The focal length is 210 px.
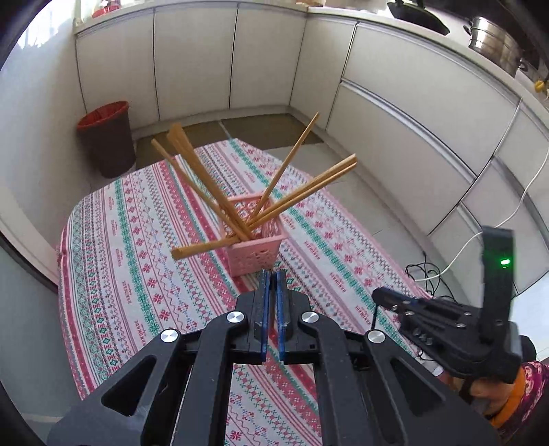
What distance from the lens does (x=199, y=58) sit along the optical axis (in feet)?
2.378

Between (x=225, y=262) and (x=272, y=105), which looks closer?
(x=225, y=262)

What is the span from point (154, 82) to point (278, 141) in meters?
0.708

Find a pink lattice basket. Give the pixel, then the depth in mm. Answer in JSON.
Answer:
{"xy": [256, 249], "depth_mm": 248}

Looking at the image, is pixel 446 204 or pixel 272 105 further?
pixel 272 105

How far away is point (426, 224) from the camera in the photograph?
644 millimetres

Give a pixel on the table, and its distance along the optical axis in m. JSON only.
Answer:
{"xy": [120, 274], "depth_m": 0.268}

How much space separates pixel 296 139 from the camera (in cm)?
105.5

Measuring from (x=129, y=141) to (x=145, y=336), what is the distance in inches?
33.56

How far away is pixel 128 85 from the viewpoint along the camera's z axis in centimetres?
64.1

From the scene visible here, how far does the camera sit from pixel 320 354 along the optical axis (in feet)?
0.201

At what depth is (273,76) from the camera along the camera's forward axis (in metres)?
0.980

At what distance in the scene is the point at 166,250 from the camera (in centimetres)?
31.1

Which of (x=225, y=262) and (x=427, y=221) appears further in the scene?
(x=427, y=221)

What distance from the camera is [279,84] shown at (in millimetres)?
1037

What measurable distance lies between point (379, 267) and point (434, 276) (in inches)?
18.94

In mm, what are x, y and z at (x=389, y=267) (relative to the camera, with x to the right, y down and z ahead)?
(215, 81, 350)

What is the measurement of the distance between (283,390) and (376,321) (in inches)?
7.01

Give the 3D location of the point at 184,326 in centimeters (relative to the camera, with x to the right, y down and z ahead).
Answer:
(-12.2, 13.9, 24.6)
